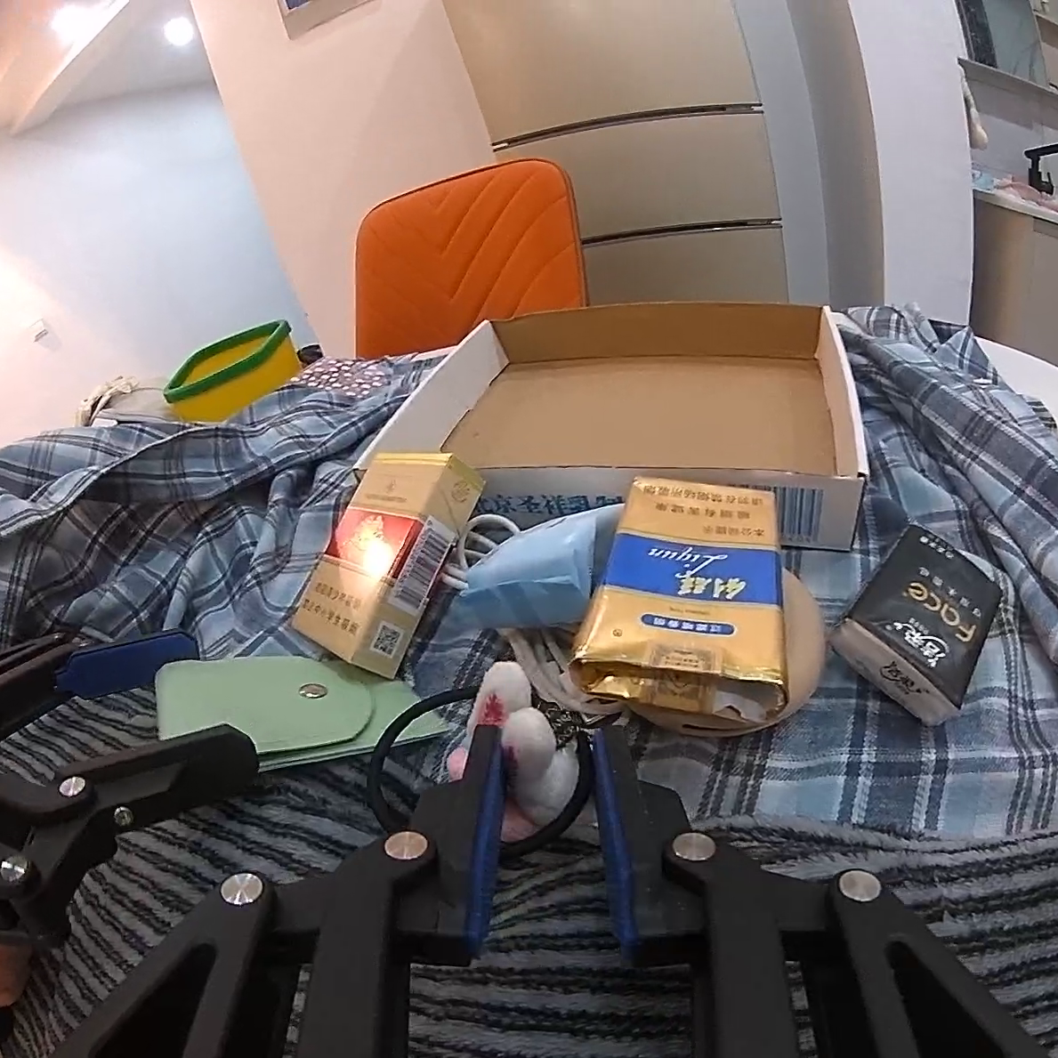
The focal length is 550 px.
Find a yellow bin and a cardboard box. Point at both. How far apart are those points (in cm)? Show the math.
Yellow bin: pixel (254, 363), depth ≈ 41.4 cm
Cardboard box: pixel (372, 580), depth ≈ 19.4 cm
Offset across the image ≈ 29.2 cm
Depth offset = 41.4 - 19.4 = 22.0 cm
Distance = √(offset across the image² + depth offset²) = √(29.2² + 22.0²) = 36.6 cm
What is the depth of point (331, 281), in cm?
148.1
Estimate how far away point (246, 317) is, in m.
2.520
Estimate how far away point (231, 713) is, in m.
0.153
